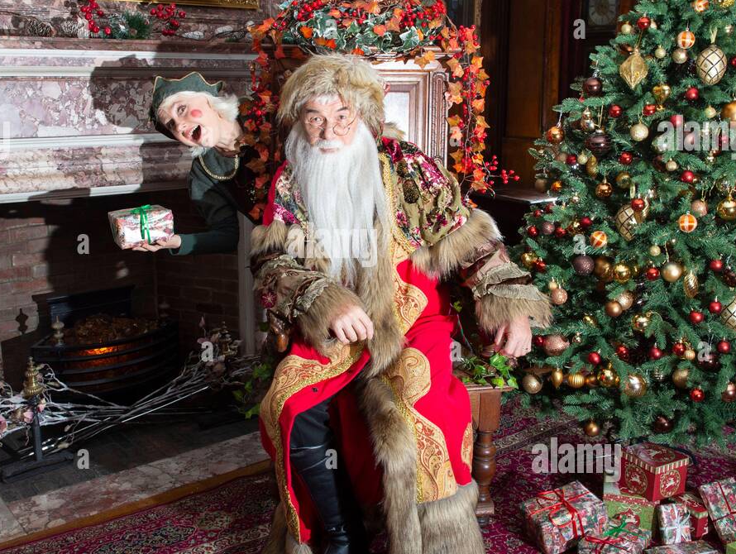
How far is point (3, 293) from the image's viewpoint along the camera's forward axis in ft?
13.5

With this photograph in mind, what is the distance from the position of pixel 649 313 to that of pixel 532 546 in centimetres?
100

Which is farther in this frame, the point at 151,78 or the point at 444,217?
the point at 151,78

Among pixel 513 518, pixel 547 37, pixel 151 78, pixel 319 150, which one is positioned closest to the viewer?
pixel 319 150

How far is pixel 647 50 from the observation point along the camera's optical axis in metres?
3.25

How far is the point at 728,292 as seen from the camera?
3210 mm

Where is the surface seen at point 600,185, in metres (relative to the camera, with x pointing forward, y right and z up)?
(3.30, 0.90, 0.35)

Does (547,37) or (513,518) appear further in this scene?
(547,37)

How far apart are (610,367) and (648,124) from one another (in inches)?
37.4

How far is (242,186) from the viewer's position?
10.4ft

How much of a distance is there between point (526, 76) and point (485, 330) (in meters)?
3.47

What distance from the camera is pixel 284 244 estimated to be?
266 centimetres

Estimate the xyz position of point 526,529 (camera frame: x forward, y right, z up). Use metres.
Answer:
(3.00, 0.56, -0.89)

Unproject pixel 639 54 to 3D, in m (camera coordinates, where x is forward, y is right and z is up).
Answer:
(3.23, 1.02, 0.84)

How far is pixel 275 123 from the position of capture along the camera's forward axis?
10.2ft

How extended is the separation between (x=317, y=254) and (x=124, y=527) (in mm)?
1320

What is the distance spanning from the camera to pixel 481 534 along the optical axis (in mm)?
2819

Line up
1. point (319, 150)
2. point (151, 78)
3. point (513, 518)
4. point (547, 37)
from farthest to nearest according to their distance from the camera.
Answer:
point (547, 37), point (151, 78), point (513, 518), point (319, 150)

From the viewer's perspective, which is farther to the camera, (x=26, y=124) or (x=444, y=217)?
(x=26, y=124)

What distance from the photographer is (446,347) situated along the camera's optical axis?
8.95ft

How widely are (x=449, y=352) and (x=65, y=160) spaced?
1.90m

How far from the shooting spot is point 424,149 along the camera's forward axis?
4377 millimetres

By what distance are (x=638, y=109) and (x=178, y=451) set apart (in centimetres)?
244
